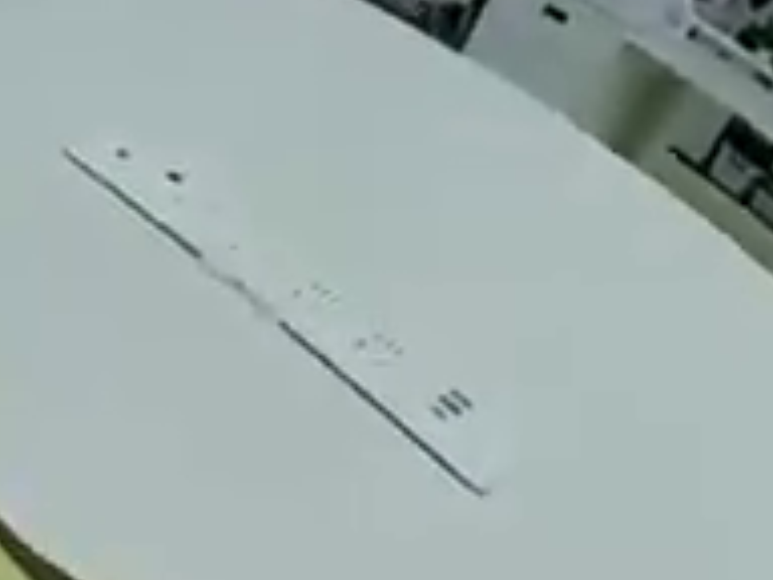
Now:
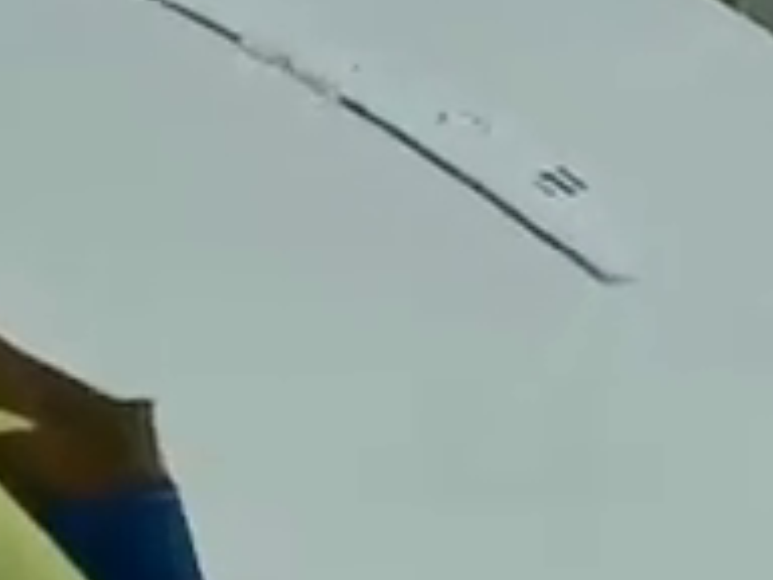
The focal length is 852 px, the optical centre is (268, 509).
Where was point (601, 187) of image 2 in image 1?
[487, 403]
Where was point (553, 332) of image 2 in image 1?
[431, 544]
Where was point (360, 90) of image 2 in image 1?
[297, 316]
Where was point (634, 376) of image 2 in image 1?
[491, 579]
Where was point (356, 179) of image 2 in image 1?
[287, 406]
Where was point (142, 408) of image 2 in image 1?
out of view
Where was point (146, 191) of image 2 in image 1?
[126, 417]
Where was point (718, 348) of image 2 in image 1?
[566, 548]
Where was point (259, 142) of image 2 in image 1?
[213, 369]
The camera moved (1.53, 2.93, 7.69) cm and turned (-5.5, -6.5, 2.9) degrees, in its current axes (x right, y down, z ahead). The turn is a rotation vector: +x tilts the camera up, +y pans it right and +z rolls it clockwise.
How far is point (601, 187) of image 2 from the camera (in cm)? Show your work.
Same point in image 1: (487, 403)
Lens distortion: too large to triangulate
Depth by eye ≈ 29.1 cm
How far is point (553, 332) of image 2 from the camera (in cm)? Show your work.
Same point in image 1: (431, 544)
Lens distortion: too large to triangulate
Depth by eye ≈ 22.8 cm
